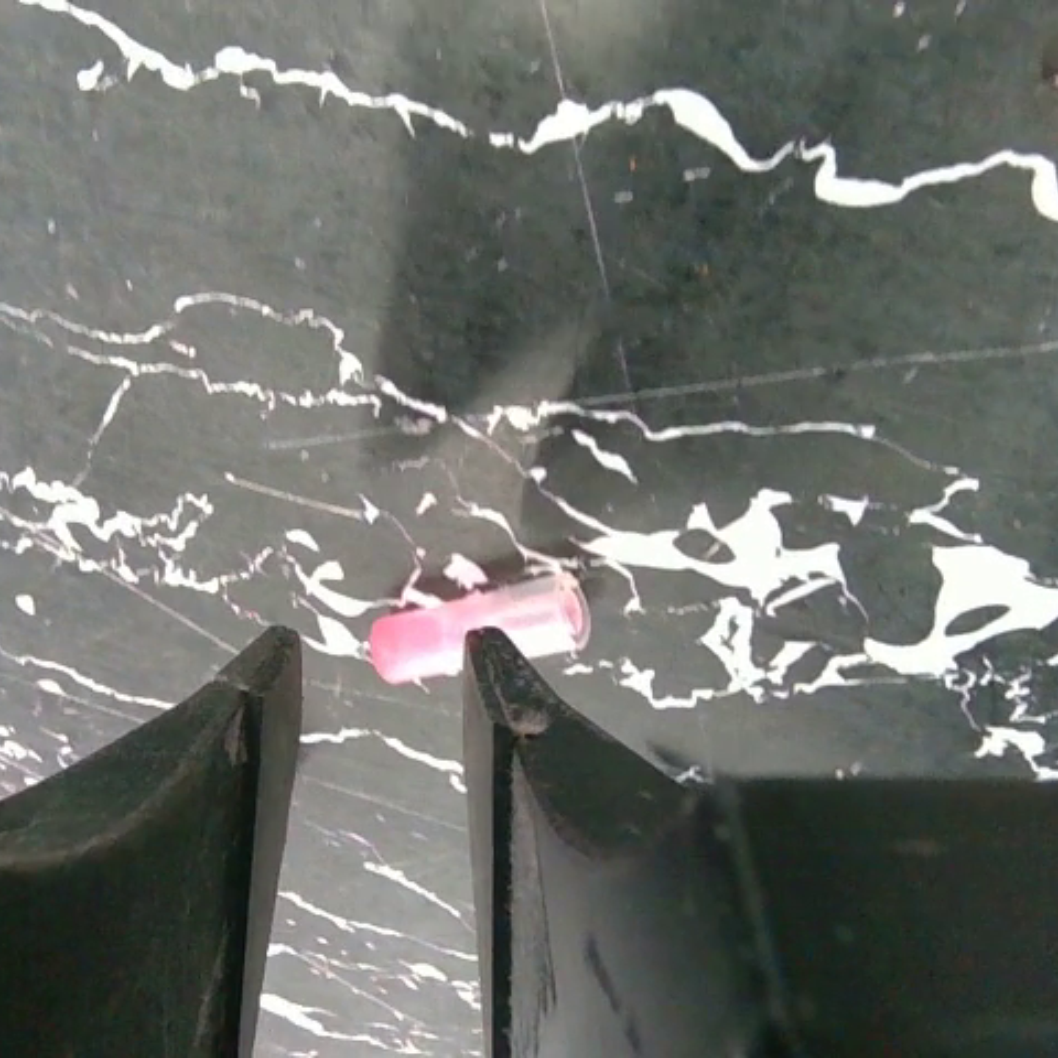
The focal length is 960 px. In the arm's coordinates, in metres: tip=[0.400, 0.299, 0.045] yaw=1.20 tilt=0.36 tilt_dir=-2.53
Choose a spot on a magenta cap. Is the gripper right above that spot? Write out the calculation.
Magenta cap: at (538, 607)
Spot straight below the gripper: (426, 547)
Offset right in the picture ≈ 0.021 m
Offset up in the picture ≈ -0.002 m
Picture right, in the arm's axes = (cos(yaw), sin(yaw)) = (cos(1.20), sin(1.20)) = (0.362, 0.932)
Picture up, in the arm's axes = (-sin(yaw), cos(yaw)) = (-0.932, 0.362)
Move = offset right × picture right + offset up × picture up = 0.021 × (0.362, 0.932) + (-0.002) × (-0.932, 0.362) = (0.009, 0.019) m
Goal = tip + move = (0.400, 0.299) + (0.009, 0.019) = (0.409, 0.318) m
Length of the move = √(0.009² + 0.019²) = 0.021 m
Lined up (within 0.02 m)? 0.021 ≥ 0.02, so no
